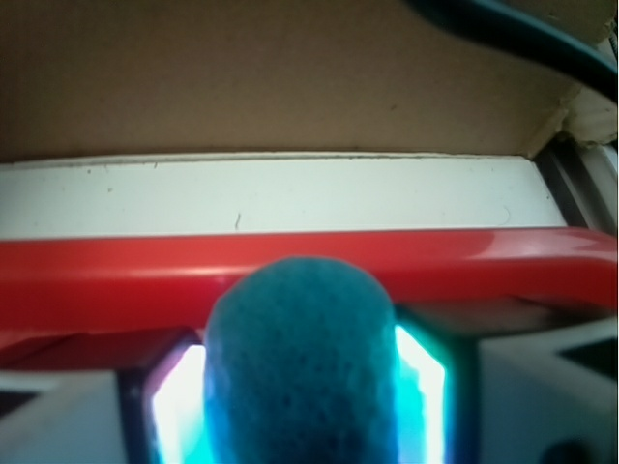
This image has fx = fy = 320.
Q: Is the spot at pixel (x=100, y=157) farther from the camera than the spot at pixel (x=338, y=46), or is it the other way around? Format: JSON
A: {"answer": "spot at pixel (x=100, y=157)"}
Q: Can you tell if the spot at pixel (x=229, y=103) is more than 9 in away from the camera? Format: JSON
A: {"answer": false}
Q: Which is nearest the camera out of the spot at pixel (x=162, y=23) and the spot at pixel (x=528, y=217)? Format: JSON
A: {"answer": "spot at pixel (x=162, y=23)"}
